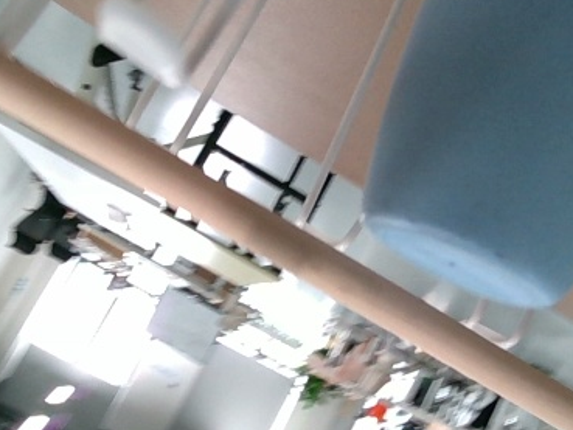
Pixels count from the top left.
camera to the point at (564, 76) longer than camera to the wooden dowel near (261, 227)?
no
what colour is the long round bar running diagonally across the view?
it's a light tan, wood-like colour.
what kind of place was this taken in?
it looks like a bright, cluttered indoor room, maybe an office or workshop.
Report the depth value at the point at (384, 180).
14.1 centimetres
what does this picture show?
a tilted, blurry view of a blue cup-like object by a rack with thin white rods and a long wooden bar, with a cluttered room behind.
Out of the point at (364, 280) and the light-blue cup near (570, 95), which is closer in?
the light-blue cup near (570, 95)
